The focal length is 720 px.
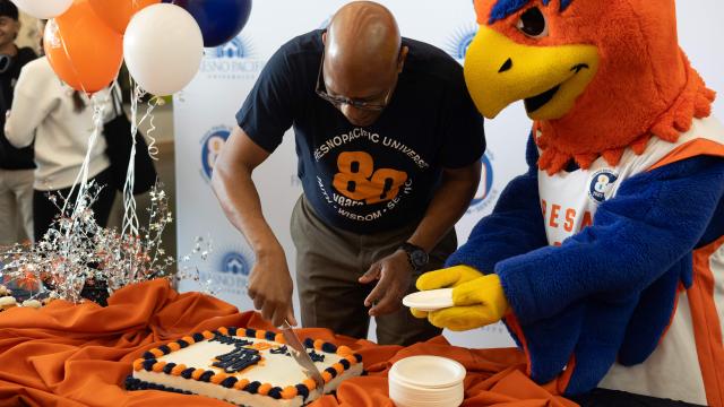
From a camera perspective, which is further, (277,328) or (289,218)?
(289,218)

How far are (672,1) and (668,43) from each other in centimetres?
8

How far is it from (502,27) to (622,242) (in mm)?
403

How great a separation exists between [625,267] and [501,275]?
183 mm

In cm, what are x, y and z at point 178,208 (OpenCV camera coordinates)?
(-82, 2, 323)

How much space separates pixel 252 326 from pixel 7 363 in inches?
19.3

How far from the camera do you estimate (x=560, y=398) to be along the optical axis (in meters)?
1.20

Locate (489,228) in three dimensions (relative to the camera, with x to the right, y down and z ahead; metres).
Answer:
(0.24, 0.05, 1.38)

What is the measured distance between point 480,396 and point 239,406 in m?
0.41

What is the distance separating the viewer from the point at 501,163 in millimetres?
2404

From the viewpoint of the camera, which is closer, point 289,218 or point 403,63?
point 403,63

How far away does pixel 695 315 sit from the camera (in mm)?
1206

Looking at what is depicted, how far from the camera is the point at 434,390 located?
1128 mm

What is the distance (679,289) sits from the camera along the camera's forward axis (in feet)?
3.96

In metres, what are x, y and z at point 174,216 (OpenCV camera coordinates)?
(-0.87, 0.06, 3.35)

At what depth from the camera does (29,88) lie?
9.24 ft

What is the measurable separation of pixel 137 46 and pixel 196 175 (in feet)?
5.10

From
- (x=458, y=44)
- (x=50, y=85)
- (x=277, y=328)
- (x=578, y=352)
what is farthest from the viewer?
(x=50, y=85)

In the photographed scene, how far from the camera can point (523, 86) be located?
1.18 metres

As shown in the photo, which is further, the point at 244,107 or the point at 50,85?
the point at 50,85

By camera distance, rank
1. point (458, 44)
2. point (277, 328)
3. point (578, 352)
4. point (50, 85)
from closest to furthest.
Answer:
1. point (578, 352)
2. point (277, 328)
3. point (458, 44)
4. point (50, 85)

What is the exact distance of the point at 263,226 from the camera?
1.60 m

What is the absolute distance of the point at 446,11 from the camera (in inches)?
94.1
